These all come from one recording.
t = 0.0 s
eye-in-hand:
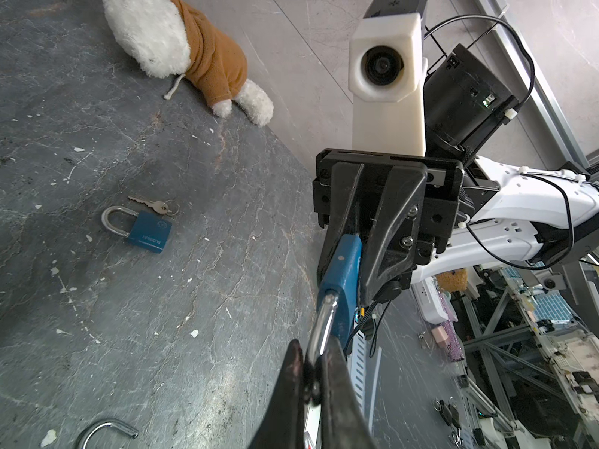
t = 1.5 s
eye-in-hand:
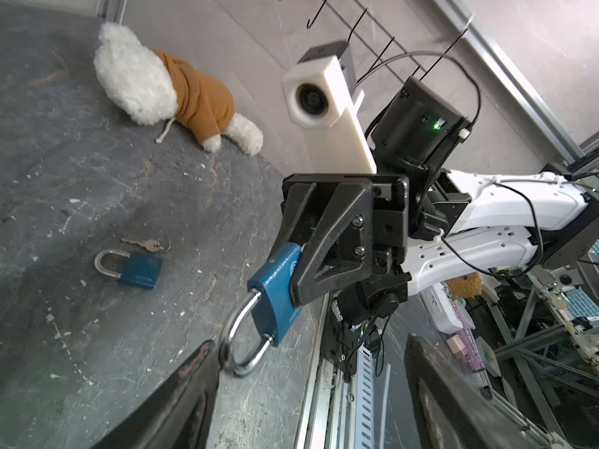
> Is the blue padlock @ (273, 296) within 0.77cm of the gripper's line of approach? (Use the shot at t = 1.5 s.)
No
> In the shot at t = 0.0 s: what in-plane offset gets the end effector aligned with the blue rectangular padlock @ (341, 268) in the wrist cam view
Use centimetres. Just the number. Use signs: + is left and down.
-1.2, -2.1
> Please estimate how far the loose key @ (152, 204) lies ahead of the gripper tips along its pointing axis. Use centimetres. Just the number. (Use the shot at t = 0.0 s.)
21.6
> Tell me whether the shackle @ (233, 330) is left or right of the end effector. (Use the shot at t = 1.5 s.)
left
